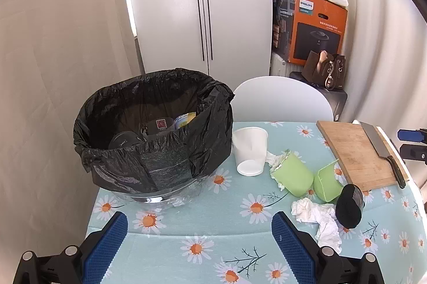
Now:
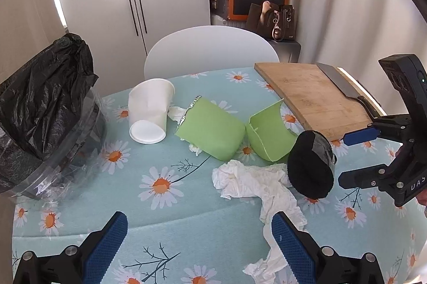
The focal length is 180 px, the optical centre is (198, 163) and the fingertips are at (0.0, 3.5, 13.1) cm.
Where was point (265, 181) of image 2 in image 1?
[323, 213]
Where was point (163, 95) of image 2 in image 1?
[263, 143]
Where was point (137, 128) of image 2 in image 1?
[244, 164]
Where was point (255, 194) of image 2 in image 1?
[316, 221]
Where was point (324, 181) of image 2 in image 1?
[355, 217]
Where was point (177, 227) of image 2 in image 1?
[266, 237]
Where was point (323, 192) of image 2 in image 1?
[353, 225]
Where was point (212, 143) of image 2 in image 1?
[295, 185]
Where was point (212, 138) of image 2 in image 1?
[295, 181]
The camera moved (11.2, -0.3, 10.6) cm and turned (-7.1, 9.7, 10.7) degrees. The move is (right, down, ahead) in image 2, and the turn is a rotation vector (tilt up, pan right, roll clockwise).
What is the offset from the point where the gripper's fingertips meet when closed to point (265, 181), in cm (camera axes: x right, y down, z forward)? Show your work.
In image 1: (323, 213)
Lens distortion: too large to triangulate
Depth by eye ≈ 19.4 cm
Right of the camera ≈ 7.6 cm
Down from the camera ≈ 2.0 cm
Offset = (right, down, depth) - fingertips = (7.6, 2.0, 19.4) - (0.0, 3.5, 13.1) = (7.6, -1.5, 6.3) cm
Would closing now pinch that exact spot? no
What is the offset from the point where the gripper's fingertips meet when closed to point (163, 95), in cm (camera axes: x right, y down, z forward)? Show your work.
In image 1: (263, 143)
Lens distortion: too large to triangulate
Depth by eye ≈ 25.4 cm
Right of the camera ≈ -5.4 cm
Down from the camera ≈ -10.2 cm
Offset = (right, down, depth) - fingertips = (-5.4, -10.2, 25.4) - (0.0, 3.5, 13.1) = (-5.4, -13.7, 12.3) cm
Would closing now pinch that exact spot? no
